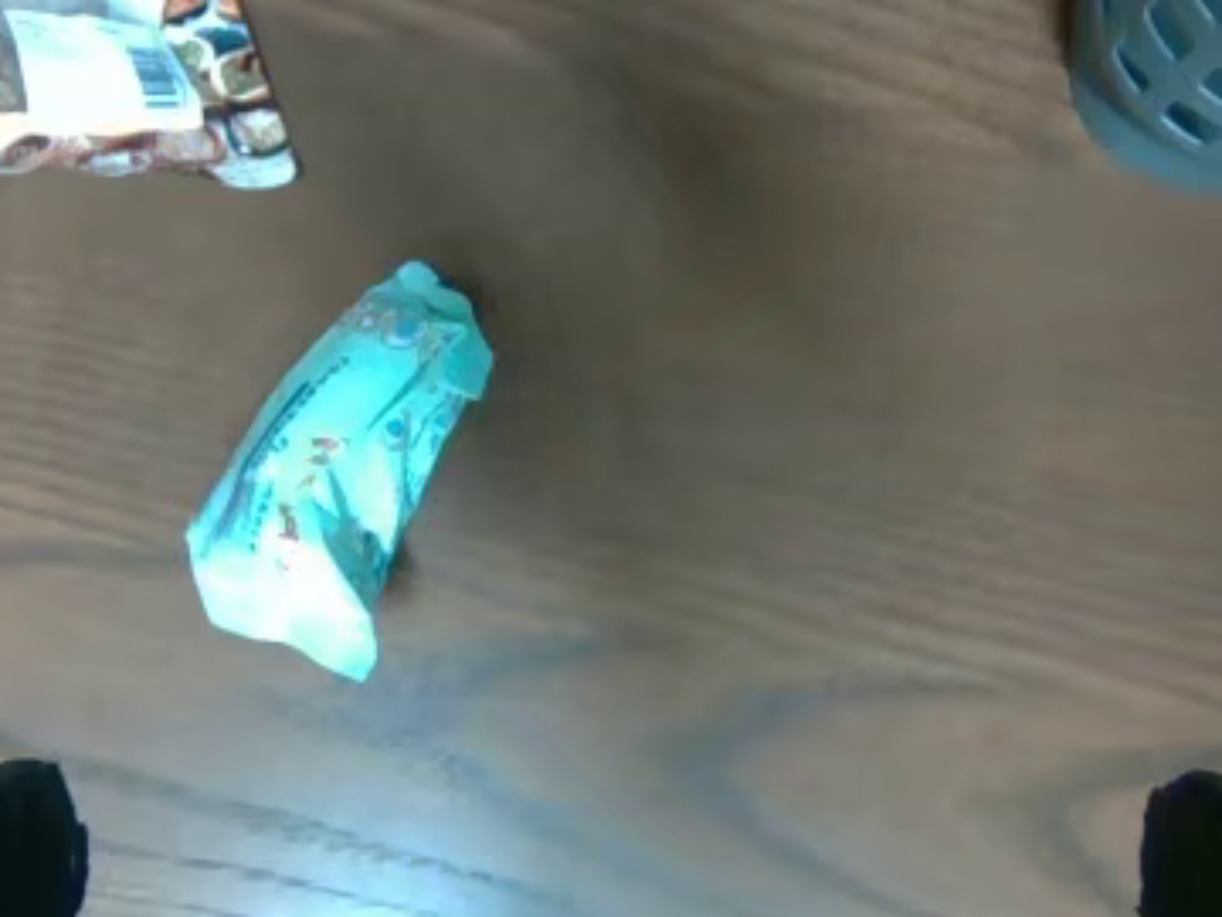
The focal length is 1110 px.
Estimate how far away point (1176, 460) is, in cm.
36.9
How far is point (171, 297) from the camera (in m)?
0.349
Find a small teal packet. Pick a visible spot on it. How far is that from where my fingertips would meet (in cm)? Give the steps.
Where the fingertips would meet: at (597, 827), depth: about 9.5 cm
Small teal packet: at (341, 463), depth: about 29.6 cm
Forward = object depth - fingertip depth = 29.6 - 9.5 = 20.1 cm
Right of the fingertips: about -7.1 cm
Down from the fingertips: about -2.6 cm
Straight-line distance = sqrt(forward^2 + right^2 + down^2) = sqrt(20.1^2 + (-7.1)^2 + (-2.6)^2) = 21.5 cm
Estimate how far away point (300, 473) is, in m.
0.291
